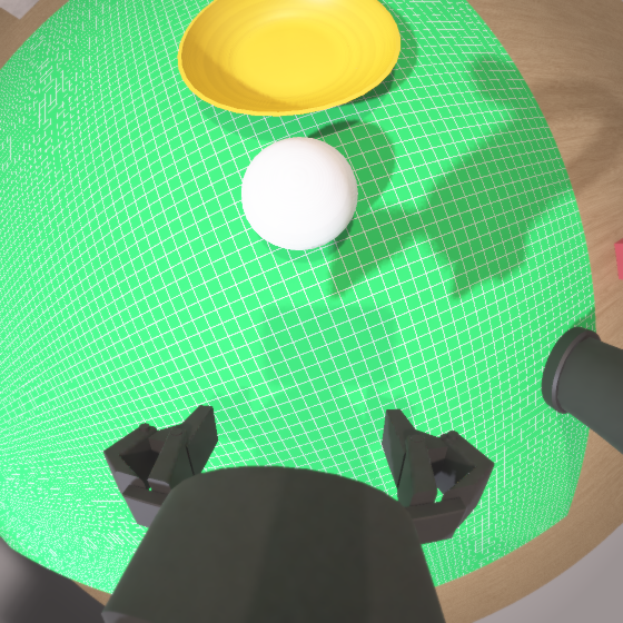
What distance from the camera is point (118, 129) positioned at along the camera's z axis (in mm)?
174

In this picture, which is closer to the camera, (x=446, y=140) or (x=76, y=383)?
(x=446, y=140)

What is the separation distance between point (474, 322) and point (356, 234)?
11.6 centimetres

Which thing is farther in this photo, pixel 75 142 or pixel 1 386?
pixel 1 386

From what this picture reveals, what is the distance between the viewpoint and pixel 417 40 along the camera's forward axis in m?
0.16

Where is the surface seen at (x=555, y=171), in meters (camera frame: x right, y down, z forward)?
(0.228, -0.130, 0.175)

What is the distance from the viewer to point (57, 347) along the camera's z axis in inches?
8.34

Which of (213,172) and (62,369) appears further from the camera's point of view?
(62,369)

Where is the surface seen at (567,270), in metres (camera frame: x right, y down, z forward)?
(0.242, -0.038, 0.191)

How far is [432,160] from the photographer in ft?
0.59

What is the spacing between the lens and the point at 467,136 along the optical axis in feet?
0.57

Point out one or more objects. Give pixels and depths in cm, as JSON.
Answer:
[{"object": "ball", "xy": [299, 194], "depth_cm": 12.5}, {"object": "bowl", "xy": [287, 53], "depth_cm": 16.0}]

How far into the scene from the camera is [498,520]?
0.820 feet

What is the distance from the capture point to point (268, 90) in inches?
6.59

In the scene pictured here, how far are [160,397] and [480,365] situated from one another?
0.27m

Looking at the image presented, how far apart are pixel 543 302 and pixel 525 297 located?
0.081ft

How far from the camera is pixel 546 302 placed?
19.7cm

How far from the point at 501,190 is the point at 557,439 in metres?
0.29
